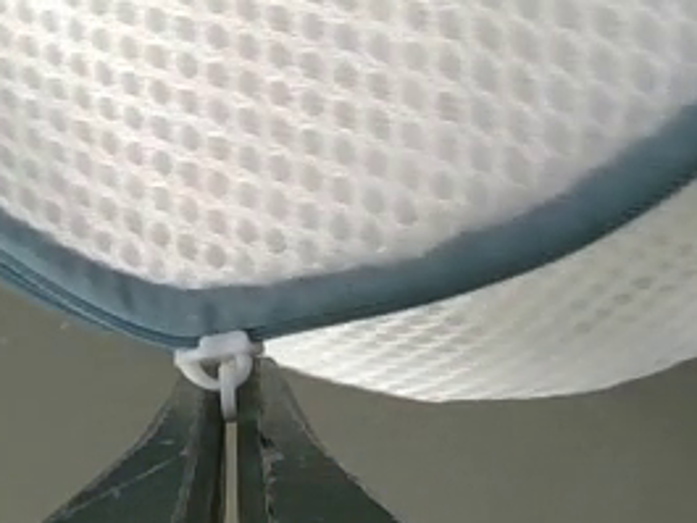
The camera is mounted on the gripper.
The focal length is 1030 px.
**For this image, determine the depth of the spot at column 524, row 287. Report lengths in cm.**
11.6

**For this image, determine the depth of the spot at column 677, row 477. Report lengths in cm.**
22.1

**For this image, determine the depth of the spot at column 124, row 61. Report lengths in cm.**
11.7

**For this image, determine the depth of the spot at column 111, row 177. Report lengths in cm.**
12.1

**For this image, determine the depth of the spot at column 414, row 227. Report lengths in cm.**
11.3

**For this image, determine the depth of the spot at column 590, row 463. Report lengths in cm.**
22.8

